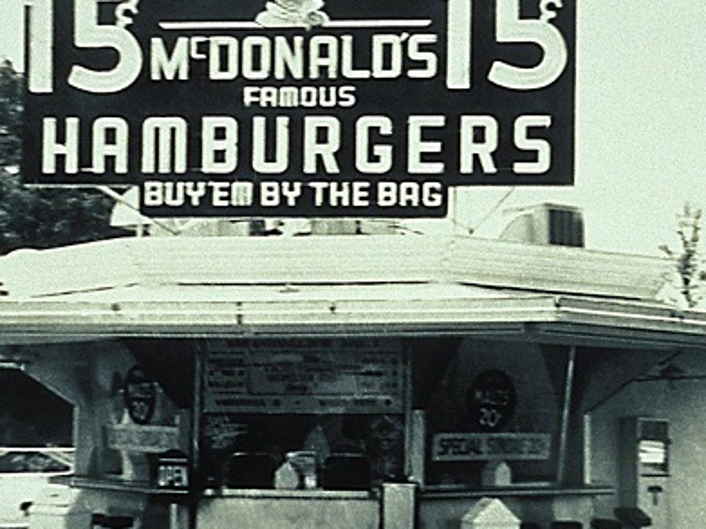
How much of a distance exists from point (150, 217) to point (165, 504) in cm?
360

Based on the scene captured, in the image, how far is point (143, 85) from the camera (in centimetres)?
1870

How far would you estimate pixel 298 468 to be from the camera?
18.0m

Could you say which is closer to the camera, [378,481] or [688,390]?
[378,481]

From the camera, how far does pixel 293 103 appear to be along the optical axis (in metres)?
18.2

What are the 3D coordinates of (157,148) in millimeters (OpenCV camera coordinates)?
(-2480, -1470, 18537)

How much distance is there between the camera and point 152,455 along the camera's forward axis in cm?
1854

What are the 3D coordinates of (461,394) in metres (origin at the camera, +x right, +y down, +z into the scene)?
(1.39, 1.67, 18.70)

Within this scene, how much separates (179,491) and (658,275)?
7.47 m

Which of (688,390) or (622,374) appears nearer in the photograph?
(622,374)

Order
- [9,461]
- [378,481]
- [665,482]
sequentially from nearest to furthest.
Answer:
[378,481]
[665,482]
[9,461]

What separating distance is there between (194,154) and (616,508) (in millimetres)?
7474

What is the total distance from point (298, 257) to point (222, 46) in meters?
2.86

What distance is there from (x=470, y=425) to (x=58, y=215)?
33.0 metres

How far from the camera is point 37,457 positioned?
46404mm

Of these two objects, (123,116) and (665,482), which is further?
(665,482)

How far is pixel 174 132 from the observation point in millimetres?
18474

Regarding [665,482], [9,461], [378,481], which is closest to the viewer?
[378,481]

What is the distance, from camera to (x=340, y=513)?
57.2 ft

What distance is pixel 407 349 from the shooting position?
18.0 m

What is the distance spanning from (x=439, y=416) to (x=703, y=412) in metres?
6.67

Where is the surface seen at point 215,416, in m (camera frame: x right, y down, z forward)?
(-1.74, 1.92, 18.45)

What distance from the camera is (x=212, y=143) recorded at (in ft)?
60.1
